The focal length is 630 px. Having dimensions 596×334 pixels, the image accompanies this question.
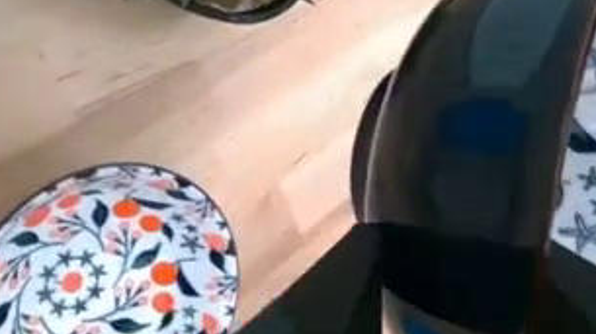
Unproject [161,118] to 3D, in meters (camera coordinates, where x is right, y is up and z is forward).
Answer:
(-0.071, 0.026, 0.350)

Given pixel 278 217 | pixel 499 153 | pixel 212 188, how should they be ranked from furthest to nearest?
pixel 278 217 → pixel 212 188 → pixel 499 153

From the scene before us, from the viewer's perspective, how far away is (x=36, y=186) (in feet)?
1.027

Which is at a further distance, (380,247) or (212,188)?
(212,188)

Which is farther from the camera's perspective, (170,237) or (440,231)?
(170,237)

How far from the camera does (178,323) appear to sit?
0.328 meters

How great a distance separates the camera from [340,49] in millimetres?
432

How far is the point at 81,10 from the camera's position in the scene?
1.046 feet

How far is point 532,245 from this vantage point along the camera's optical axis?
0.266 ft

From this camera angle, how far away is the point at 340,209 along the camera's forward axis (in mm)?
444

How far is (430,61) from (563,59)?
0.95 inches

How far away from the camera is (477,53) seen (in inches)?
3.65

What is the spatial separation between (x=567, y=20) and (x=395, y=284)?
48 millimetres

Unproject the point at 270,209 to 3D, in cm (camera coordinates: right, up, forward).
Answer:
(-1.5, -2.7, 40.4)

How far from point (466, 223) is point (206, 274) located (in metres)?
0.251

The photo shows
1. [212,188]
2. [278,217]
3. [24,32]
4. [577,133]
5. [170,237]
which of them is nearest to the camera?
[577,133]

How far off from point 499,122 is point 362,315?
0.107ft

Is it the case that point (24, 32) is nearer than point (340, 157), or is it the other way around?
point (24, 32)

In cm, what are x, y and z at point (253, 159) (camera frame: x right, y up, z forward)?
(-2.6, 0.5, 39.2)

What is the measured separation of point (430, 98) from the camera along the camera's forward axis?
0.317ft

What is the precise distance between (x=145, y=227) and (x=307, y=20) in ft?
0.560

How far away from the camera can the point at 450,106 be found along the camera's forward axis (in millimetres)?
93

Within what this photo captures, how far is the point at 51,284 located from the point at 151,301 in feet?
0.156
